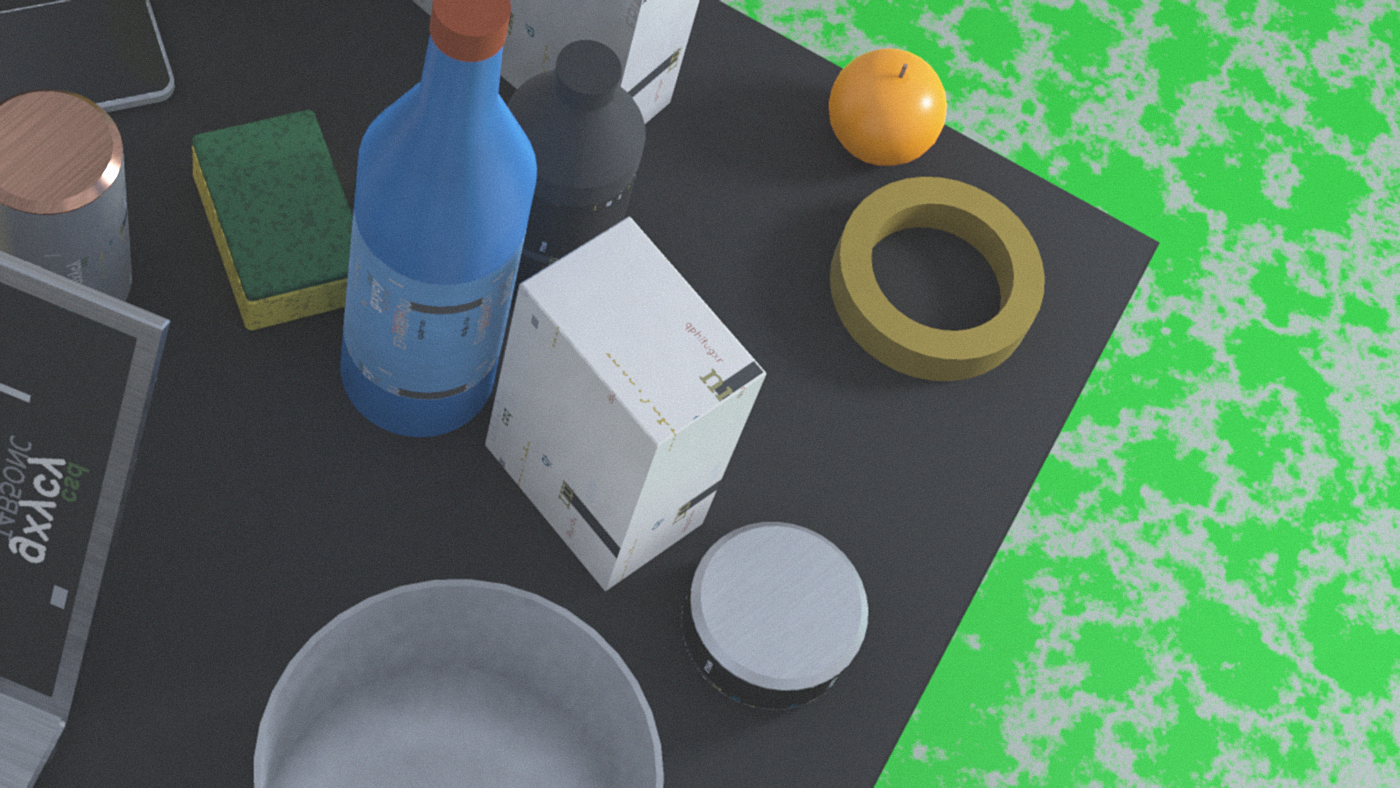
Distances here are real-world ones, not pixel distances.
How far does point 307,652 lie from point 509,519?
0.564ft

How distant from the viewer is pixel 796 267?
1241mm

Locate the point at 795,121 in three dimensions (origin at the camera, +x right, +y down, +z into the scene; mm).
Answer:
(52, -147, 1283)

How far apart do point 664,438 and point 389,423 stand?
20.2cm

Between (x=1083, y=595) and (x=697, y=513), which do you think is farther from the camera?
(x=1083, y=595)

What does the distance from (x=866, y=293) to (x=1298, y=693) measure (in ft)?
2.81

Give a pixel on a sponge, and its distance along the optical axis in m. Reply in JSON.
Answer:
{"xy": [276, 216], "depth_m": 1.160}

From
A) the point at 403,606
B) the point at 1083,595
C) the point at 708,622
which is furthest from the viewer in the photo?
the point at 1083,595

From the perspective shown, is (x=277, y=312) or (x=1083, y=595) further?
(x=1083, y=595)

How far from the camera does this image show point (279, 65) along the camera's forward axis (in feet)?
4.08

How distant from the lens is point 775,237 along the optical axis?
1247 millimetres

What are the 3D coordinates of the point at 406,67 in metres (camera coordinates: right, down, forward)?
(-0.155, -0.172, 1.256)

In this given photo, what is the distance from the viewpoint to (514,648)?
3.528ft

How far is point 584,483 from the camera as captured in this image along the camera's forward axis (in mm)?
1086

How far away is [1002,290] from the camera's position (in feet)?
4.11

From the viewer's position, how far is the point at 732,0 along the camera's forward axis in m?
2.13

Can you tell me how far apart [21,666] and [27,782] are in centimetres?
5.0

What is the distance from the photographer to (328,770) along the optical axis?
3.513 ft
